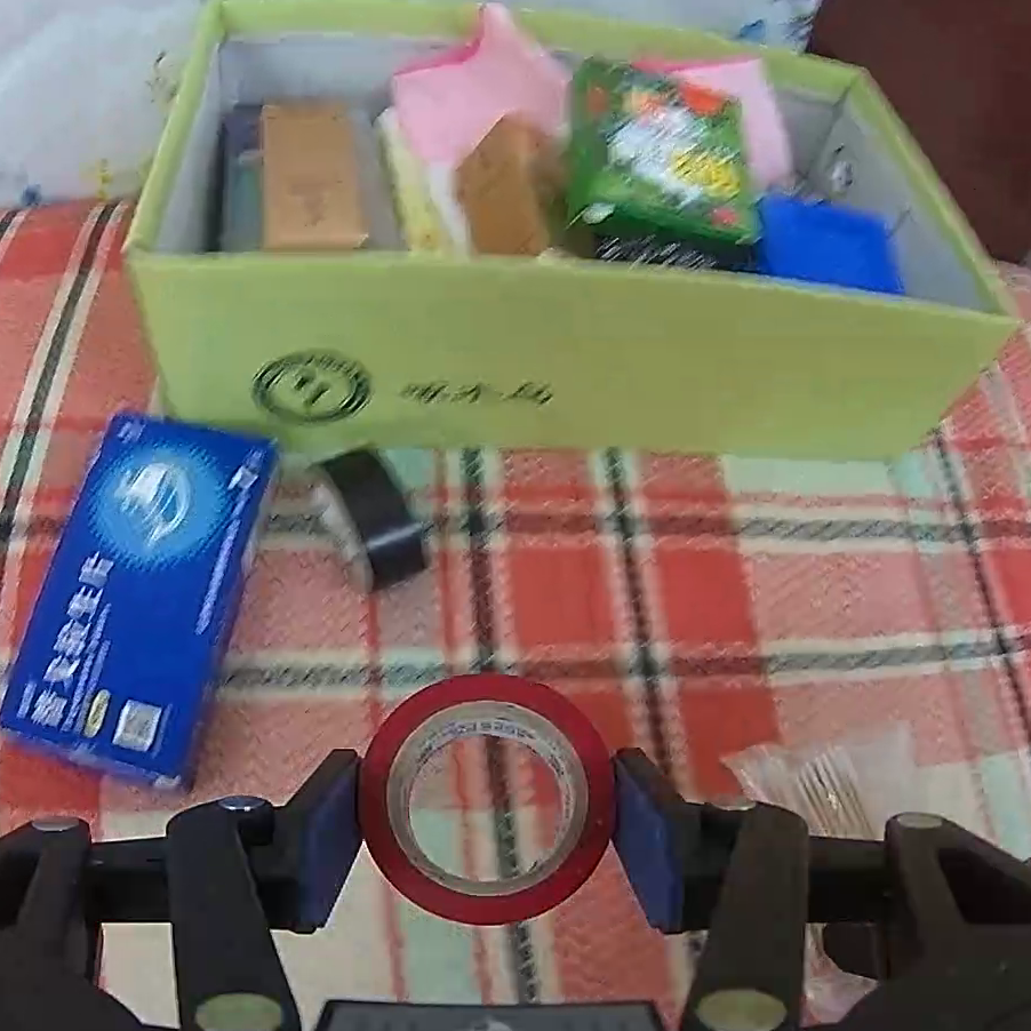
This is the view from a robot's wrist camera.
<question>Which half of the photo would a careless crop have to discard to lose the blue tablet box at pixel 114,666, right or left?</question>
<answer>Left</answer>
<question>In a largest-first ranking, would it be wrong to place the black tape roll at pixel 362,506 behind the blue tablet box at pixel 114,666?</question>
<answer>No</answer>
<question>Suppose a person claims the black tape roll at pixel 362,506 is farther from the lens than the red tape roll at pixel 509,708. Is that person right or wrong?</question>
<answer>Right</answer>
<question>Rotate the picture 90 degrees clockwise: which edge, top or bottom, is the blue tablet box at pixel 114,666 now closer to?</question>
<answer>Top</answer>
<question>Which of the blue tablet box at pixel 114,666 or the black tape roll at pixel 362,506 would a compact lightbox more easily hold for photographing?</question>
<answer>The black tape roll</answer>
